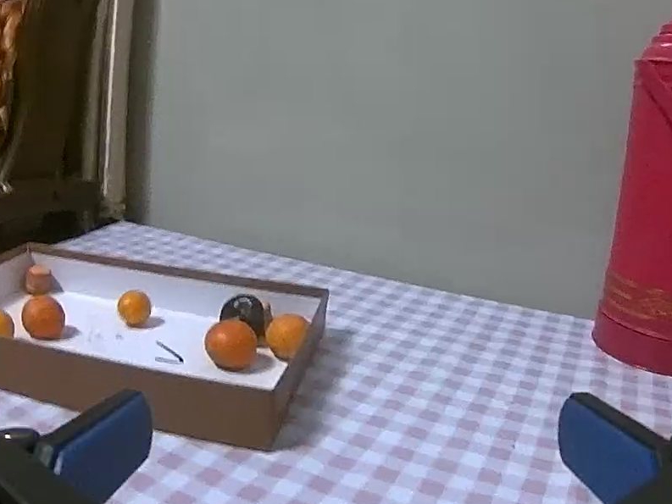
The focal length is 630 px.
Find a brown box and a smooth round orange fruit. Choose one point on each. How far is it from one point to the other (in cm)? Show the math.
Brown box: pixel (181, 397), depth ~ 38.4 cm
Smooth round orange fruit: pixel (233, 344), depth ~ 48.4 cm
Difference across the image ~ 2.5 cm
Depth difference = 48.4 - 38.4 = 10.0 cm
Total distance = sqrt(difference across the image**2 + depth difference**2) = sqrt(2.5**2 + 10.0**2) = 10.3 cm
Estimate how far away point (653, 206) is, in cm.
54.0
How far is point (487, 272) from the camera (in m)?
0.77
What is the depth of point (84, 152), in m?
0.92
